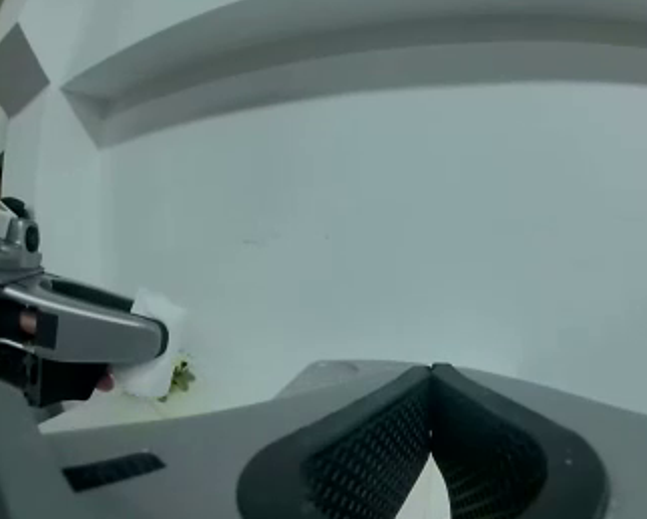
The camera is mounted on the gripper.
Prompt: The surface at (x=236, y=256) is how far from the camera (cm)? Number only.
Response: 68.3

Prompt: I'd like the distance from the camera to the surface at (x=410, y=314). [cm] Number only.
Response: 55.5

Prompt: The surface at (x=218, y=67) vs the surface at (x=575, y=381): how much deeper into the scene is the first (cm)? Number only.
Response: 21.9

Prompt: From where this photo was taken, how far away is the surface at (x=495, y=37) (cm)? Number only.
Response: 42.4

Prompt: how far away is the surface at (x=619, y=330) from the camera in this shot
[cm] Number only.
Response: 40.0

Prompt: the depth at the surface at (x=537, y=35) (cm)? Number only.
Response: 38.9

